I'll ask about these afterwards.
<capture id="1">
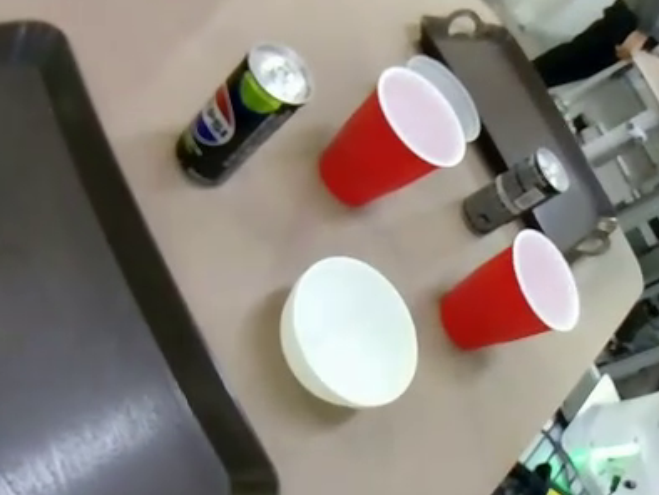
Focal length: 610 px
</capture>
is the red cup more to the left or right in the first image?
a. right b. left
a
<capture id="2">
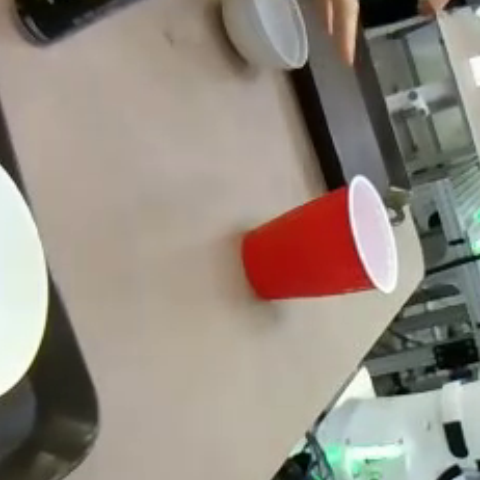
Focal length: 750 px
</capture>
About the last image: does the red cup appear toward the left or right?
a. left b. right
b
